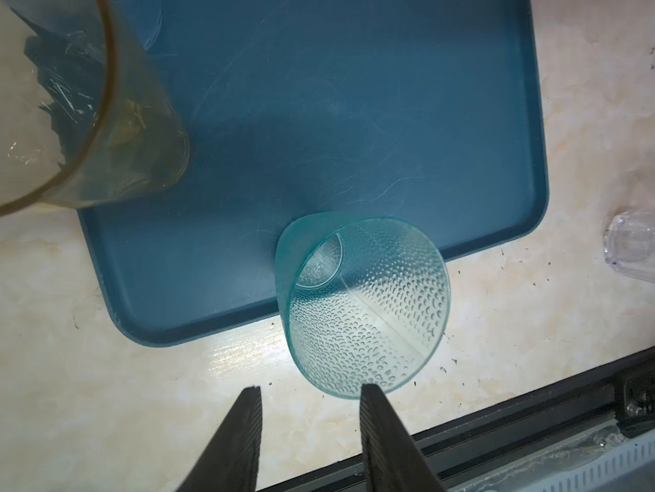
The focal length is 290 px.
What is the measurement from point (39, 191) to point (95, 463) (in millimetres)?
240

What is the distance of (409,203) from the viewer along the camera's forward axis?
25.7 centimetres

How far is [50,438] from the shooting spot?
0.204 meters

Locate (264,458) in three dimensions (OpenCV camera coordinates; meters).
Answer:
(-0.054, 0.168, 0.252)

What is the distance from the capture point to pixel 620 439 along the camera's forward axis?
1.181ft

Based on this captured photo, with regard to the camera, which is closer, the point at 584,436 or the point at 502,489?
the point at 502,489

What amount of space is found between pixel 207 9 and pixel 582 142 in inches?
14.30

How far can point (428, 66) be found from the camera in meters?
0.248

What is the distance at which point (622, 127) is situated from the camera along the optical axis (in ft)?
1.057

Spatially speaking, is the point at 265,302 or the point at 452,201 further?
the point at 452,201

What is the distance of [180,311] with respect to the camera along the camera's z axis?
8.45 inches

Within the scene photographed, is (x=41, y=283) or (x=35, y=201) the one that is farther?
(x=41, y=283)

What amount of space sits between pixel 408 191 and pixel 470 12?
0.501ft

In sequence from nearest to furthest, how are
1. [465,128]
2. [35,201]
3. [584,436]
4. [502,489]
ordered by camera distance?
1. [35,201]
2. [465,128]
3. [502,489]
4. [584,436]

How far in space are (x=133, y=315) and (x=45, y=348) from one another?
6.2cm

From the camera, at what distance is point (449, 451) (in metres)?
0.302

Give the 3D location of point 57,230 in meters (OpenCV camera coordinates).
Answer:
(-0.186, -0.010, 0.190)

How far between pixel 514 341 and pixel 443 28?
0.283 meters

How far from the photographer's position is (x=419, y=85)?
9.74 inches

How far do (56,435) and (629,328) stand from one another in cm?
55.9

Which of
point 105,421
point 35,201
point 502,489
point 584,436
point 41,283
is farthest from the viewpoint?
point 584,436

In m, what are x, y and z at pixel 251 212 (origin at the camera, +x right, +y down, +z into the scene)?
(-0.058, -0.024, 0.220)

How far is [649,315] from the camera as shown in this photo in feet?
1.197
